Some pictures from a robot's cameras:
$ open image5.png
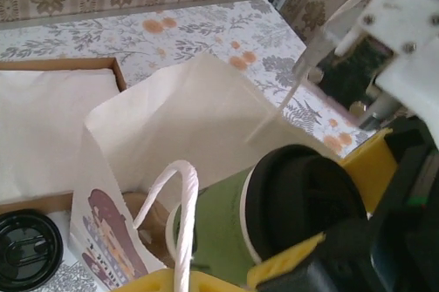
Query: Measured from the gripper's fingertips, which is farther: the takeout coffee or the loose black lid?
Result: the loose black lid
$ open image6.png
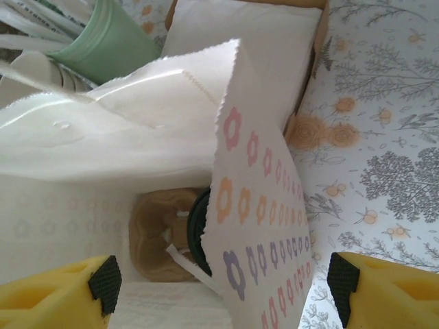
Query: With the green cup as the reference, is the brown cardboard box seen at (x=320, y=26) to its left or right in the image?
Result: right
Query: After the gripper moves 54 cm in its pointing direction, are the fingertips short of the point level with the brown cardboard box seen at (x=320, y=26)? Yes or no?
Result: no
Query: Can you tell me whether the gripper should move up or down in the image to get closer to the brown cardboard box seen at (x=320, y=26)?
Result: up
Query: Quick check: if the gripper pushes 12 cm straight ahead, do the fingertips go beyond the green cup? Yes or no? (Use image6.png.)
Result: no
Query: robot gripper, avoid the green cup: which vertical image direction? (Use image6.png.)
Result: down
